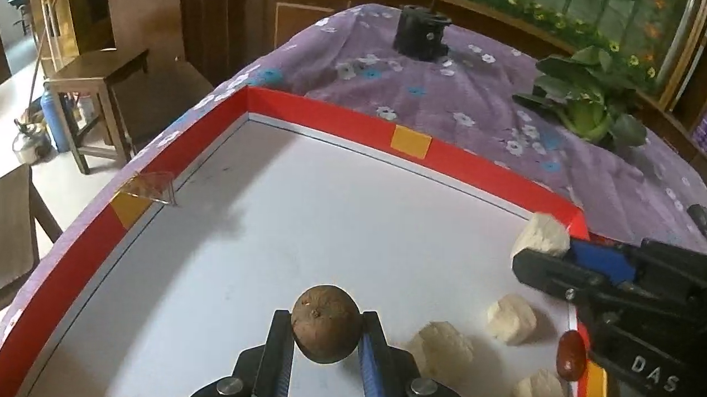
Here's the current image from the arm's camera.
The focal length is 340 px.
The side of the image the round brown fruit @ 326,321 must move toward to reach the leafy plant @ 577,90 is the right.
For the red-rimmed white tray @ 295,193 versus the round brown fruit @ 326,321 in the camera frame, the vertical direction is up.
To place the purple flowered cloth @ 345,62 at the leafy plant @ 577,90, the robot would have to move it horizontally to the right in the image.
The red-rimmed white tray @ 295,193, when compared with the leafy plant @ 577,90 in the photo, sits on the left.
